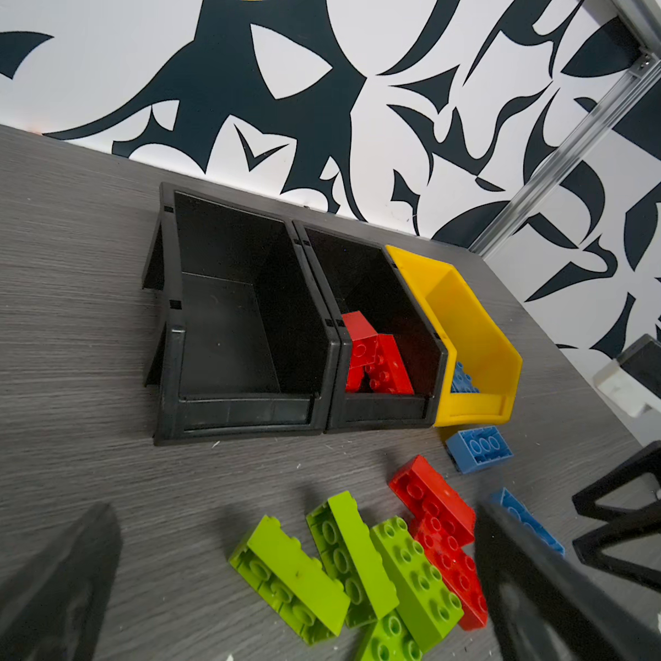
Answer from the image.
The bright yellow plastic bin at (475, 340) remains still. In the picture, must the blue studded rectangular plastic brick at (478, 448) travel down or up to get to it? up
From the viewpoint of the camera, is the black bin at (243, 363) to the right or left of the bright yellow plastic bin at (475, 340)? left
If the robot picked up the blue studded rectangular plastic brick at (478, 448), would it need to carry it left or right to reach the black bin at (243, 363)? left
